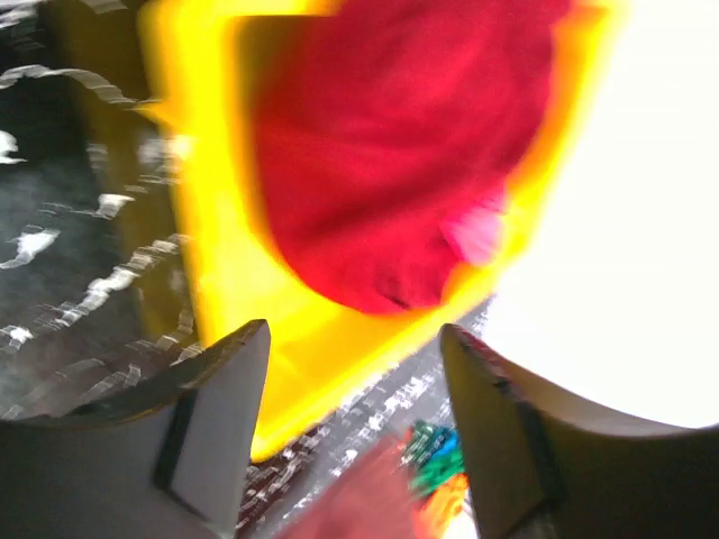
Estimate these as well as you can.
* **camera range to the point at column 620, row 182:** 0.463 m
* **camera range to the point at column 348, row 147:** 0.206 m
* **camera range to the point at column 6, row 209:** 0.163 m
* **camera range to the point at column 627, row 147:** 0.442 m
* **camera range to the point at column 370, row 304:** 0.294 m
* **camera range to the point at column 116, row 33:** 0.159 m
